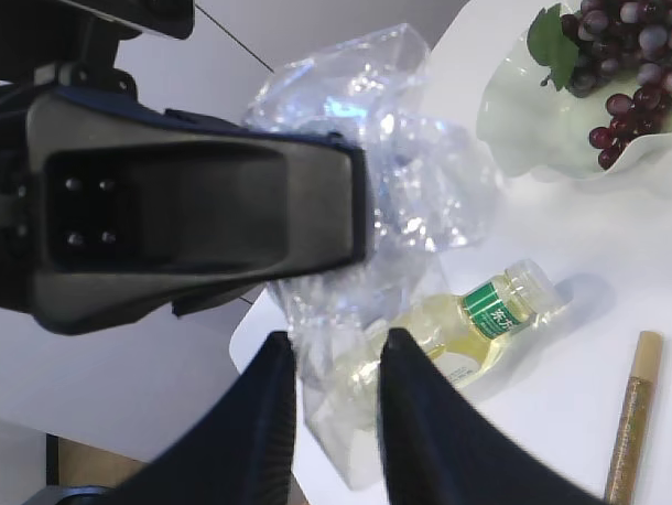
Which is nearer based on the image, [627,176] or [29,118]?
[29,118]

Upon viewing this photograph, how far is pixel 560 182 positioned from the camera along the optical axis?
48.6 cm

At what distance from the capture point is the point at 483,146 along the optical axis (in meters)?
0.543

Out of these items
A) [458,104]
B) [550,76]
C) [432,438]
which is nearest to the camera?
[432,438]

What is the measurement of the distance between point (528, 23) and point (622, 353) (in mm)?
429

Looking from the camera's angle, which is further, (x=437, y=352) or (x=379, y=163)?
(x=437, y=352)

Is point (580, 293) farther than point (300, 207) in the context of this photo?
Yes

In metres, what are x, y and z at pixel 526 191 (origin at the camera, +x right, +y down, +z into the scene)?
(0.179, -0.058, 0.508)

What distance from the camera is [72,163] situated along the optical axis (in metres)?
0.118

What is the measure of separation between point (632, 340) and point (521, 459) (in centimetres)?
35.2

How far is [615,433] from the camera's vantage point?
354 millimetres

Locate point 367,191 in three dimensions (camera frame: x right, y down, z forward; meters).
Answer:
(0.006, -0.012, 0.105)

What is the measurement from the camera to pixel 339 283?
4.32 inches

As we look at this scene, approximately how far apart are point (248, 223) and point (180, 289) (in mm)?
20

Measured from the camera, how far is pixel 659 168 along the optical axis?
0.424 metres

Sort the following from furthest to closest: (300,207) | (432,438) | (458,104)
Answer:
(458,104), (300,207), (432,438)

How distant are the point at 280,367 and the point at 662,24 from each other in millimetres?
447

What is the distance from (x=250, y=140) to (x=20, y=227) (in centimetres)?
5.9

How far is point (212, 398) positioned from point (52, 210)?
45.53 inches

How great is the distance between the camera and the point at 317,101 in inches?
4.29

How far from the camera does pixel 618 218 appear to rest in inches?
16.83

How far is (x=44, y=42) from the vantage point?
6.33 inches

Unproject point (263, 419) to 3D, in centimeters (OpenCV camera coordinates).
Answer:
(-1.1, 2.5, 8.4)
